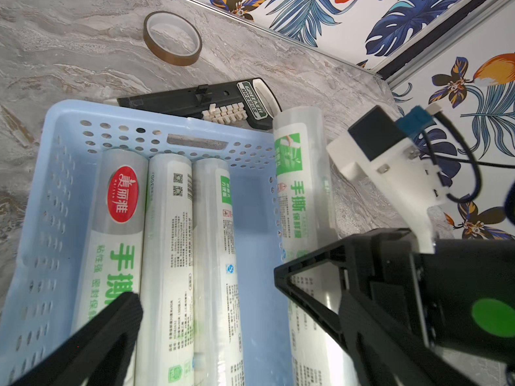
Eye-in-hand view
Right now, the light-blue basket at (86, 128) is 20 centimetres from the gripper tips.
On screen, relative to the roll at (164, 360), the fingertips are higher.
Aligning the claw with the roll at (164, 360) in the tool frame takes 7 centimetres to the left and 12 centimetres down.
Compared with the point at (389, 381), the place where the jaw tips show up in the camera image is higher.
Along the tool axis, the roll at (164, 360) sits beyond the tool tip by 4 centimetres.
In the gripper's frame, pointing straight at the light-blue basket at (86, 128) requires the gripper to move up.
